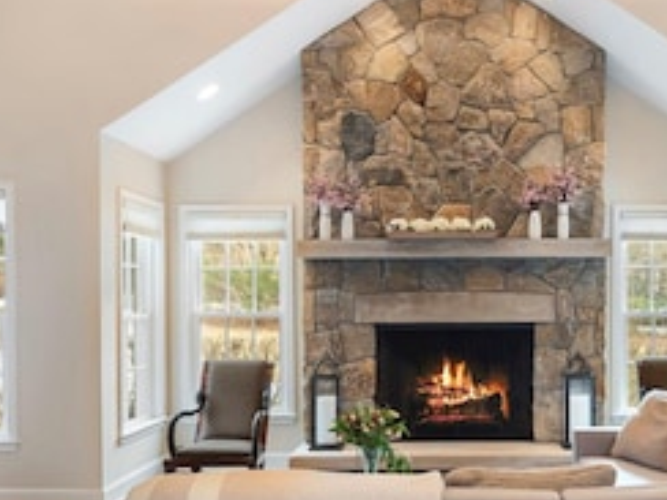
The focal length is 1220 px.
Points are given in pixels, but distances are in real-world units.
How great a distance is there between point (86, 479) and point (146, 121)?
2254 mm

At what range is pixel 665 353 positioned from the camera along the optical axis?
8979 mm

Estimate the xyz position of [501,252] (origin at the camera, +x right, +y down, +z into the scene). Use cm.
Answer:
(118, 2, 851)

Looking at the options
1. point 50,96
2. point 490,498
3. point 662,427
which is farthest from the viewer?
point 50,96

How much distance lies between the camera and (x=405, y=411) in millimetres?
9180

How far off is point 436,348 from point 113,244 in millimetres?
2603

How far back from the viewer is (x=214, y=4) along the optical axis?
24.5 ft

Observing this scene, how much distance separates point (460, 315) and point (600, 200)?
132 centimetres

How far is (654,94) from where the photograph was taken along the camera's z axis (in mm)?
8604

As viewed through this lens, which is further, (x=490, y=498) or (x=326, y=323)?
(x=326, y=323)

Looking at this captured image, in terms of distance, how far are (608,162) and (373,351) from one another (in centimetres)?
222

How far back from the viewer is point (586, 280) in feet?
29.0

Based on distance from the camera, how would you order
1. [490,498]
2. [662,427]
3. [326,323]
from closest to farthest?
[490,498] < [662,427] < [326,323]

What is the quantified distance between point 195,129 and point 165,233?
85 cm

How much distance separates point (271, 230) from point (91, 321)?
1.96 meters

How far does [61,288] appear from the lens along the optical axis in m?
7.66

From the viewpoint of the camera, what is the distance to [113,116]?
7.62 metres

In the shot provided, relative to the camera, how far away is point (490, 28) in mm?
8845

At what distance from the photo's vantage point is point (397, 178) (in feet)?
29.3

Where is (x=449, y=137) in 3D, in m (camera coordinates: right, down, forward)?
(0.86, -0.83, 8.91)

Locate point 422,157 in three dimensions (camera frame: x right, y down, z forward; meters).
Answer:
(0.66, -0.68, 8.92)

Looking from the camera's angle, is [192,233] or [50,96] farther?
[192,233]

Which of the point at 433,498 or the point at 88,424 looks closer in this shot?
the point at 433,498
